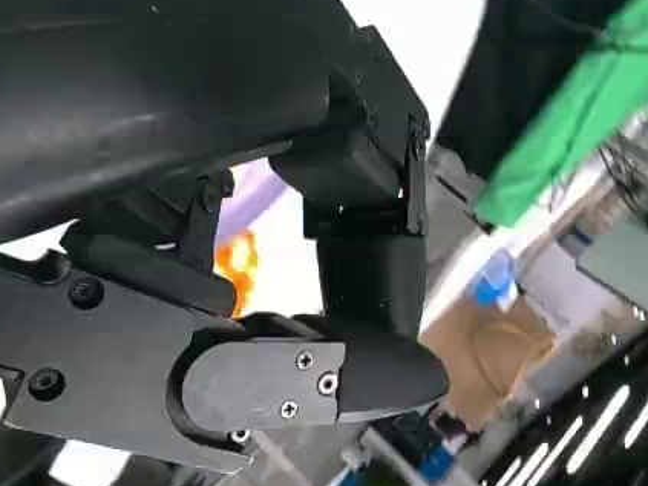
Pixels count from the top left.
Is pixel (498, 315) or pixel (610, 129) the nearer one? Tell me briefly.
Depth-wise, of pixel (498, 315) and pixel (610, 129), the nearer is pixel (610, 129).
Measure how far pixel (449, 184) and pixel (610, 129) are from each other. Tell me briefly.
A straight line from pixel (449, 184) to pixel (610, 129) would be 0.31m long.
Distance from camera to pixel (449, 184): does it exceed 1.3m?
Nope.
